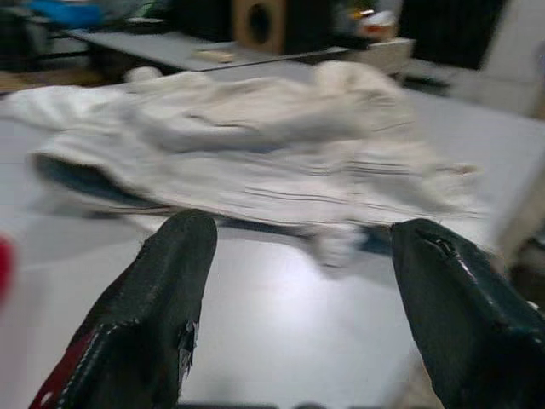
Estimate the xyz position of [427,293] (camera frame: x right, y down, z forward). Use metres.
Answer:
(0.034, 0.020, 0.078)

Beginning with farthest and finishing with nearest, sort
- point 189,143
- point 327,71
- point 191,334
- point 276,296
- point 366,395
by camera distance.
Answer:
point 327,71, point 189,143, point 276,296, point 366,395, point 191,334

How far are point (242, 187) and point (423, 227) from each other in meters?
0.249

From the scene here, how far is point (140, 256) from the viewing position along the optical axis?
7.3cm

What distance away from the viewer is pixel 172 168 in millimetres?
322

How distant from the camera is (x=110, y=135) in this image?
0.300 m

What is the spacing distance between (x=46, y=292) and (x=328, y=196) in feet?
0.755

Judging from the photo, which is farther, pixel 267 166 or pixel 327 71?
pixel 327 71

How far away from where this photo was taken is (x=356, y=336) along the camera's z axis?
220 mm

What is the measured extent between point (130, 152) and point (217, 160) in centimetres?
7.9

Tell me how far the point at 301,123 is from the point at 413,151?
0.142 meters

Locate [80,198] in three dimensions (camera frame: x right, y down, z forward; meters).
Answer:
(-0.169, -0.006, 0.299)

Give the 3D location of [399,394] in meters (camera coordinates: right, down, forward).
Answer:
(0.069, 0.104, 0.190)

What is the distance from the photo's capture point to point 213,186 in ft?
1.049

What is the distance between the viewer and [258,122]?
343mm

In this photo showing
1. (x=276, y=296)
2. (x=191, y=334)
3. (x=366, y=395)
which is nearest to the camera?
(x=191, y=334)

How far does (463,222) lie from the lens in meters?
0.283

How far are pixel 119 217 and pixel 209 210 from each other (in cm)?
8.4

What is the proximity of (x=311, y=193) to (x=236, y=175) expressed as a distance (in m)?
0.074

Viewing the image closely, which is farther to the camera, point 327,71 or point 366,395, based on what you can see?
point 327,71

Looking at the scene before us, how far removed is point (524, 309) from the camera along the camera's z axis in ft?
0.195

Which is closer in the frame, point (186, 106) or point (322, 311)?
point (322, 311)

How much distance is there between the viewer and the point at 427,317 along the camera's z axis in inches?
3.07
